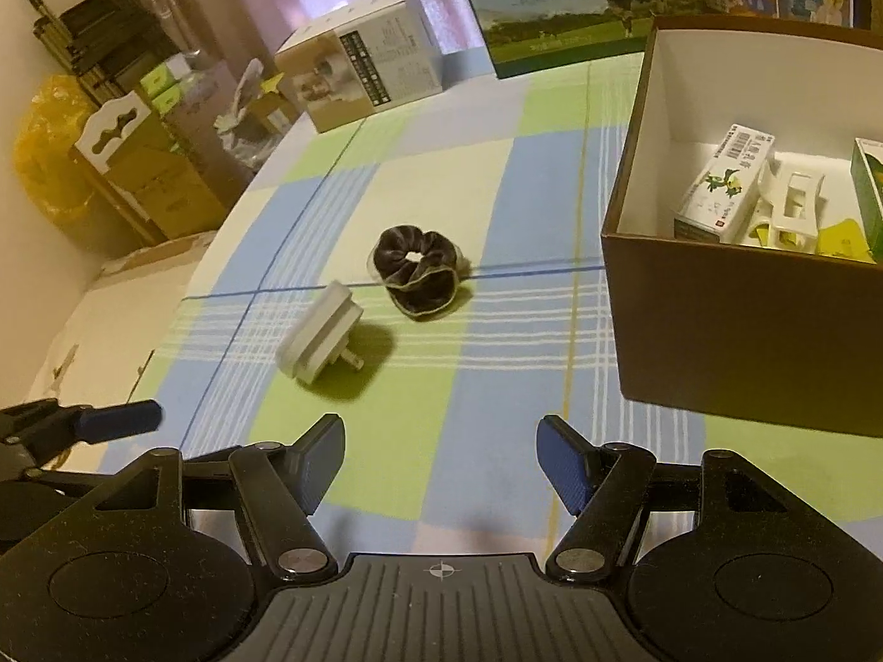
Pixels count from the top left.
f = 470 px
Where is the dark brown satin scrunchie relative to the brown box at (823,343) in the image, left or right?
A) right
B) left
B
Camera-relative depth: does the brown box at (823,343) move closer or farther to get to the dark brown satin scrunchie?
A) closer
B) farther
B
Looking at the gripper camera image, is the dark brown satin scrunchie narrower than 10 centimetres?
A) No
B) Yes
B
